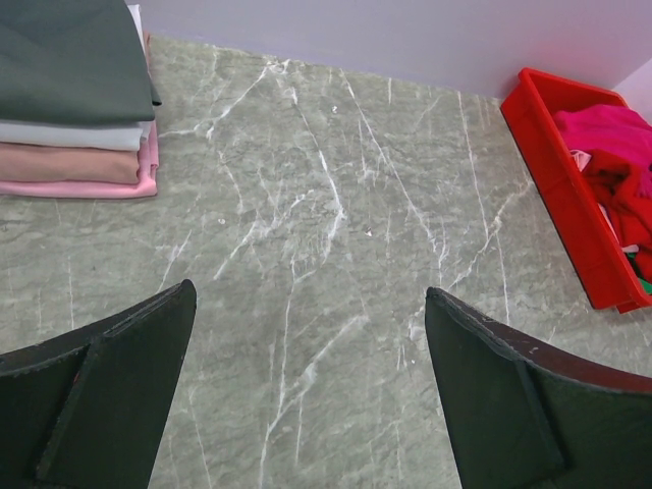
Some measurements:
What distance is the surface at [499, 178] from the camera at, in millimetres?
~647 mm
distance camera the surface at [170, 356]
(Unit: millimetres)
~127 mm
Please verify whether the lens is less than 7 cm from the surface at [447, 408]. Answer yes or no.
no
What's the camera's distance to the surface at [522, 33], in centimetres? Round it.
~64 cm
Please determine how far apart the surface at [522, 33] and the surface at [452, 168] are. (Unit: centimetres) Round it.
~26 cm
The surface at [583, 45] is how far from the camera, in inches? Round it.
~27 in
